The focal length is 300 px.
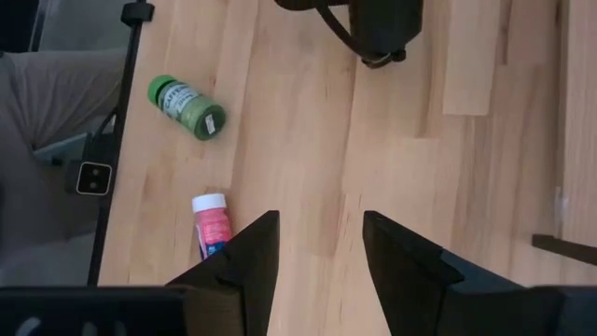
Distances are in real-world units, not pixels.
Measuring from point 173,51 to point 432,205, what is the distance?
396mm

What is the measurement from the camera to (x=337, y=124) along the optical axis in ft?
1.122

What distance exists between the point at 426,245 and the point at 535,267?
273mm

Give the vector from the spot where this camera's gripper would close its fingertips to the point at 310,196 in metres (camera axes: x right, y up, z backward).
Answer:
(0.005, -0.012, -0.234)

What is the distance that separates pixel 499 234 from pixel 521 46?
0.183 metres

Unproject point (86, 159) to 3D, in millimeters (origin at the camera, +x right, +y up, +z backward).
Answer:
(-283, 14, -405)

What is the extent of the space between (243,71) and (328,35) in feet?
0.379

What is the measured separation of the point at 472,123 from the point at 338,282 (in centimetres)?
21.2

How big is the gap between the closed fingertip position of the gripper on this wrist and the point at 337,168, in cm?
23.1

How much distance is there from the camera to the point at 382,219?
0.312ft

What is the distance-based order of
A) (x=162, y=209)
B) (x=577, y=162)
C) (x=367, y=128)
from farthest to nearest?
(x=162, y=209), (x=367, y=128), (x=577, y=162)

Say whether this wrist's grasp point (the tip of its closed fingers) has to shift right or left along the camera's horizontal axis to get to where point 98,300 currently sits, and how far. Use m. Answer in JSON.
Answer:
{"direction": "left", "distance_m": 0.034}

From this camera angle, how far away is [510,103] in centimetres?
28.8

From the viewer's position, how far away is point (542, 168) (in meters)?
0.274

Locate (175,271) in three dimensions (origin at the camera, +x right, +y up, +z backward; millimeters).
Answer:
(-155, -131, -389)

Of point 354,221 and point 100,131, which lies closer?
point 354,221

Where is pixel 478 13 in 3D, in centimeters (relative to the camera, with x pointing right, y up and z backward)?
(18.7, 16.0, -30.7)

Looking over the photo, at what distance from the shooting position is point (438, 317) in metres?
0.061

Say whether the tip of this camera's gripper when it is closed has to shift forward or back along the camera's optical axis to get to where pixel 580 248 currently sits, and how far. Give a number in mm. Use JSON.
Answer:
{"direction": "forward", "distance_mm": 101}

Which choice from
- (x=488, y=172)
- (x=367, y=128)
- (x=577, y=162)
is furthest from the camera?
(x=367, y=128)

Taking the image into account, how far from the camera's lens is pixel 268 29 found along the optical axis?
38.6cm

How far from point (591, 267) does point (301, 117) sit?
30.2cm

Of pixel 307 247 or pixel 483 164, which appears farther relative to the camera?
pixel 307 247

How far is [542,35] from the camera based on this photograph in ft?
0.937

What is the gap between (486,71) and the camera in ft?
0.979

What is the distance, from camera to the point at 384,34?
0.706 feet

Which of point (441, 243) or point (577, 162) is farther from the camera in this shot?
point (441, 243)
